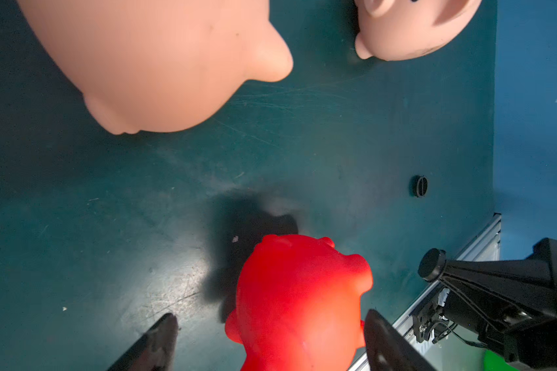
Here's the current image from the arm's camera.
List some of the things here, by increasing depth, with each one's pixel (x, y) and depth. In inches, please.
- red pig toy: [298, 308], 5.7 in
- black round plastic cap: [420, 183], 14.0 in

